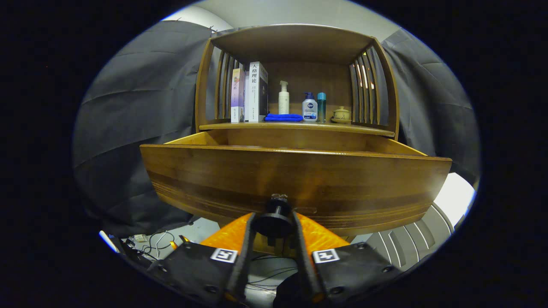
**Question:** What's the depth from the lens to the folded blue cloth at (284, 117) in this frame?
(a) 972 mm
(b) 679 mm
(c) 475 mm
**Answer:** c

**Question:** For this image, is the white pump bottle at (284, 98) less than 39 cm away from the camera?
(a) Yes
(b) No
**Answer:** b

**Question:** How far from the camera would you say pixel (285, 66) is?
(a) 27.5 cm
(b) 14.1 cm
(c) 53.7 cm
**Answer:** c

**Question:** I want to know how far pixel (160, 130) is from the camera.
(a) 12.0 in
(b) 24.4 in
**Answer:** b

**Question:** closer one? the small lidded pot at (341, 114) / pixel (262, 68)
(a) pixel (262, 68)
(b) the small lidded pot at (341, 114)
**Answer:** a

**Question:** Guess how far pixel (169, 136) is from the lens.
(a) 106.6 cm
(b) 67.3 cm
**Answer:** b

